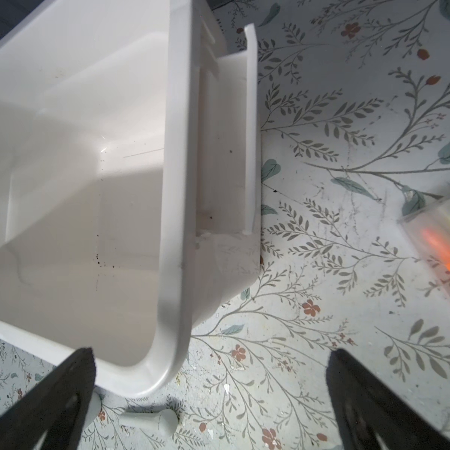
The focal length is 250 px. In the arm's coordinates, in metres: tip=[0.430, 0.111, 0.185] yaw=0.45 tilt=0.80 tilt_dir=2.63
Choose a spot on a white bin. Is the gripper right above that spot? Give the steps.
White bin: pixel (103, 169)
Spot straight below the gripper: (299, 301)
Error right in the picture ≈ -0.294 m
Error up in the picture ≈ 0.174 m
Picture right, in the arm's axes = (cos(yaw), sin(yaw)) = (cos(0.45), sin(0.45)) = (0.900, 0.435)
Picture up, in the arm's axes = (-sin(yaw), cos(yaw)) = (-0.435, 0.900)
Move = error right * picture right + error up * picture up = -0.294 * (0.900, 0.435) + 0.174 * (-0.435, 0.900) = (-0.340, 0.029) m
Goal = tip + move = (0.430, 0.111) + (-0.340, 0.029) = (0.090, 0.140) m
Distance to move = sqrt((-0.340)^2 + 0.029^2) = 0.341 m
Lined up (within 0.02 m)? 0.341 >= 0.02, so no
